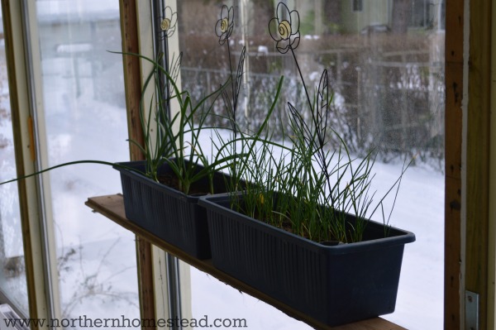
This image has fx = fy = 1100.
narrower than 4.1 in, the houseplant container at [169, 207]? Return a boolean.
false
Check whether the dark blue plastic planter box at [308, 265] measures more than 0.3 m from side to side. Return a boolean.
false
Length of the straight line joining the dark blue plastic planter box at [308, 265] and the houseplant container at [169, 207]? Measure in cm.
approximately 50.5 cm
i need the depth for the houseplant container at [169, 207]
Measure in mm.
approximately 2271 mm
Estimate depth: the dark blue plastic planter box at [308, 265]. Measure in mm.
approximately 1848 mm
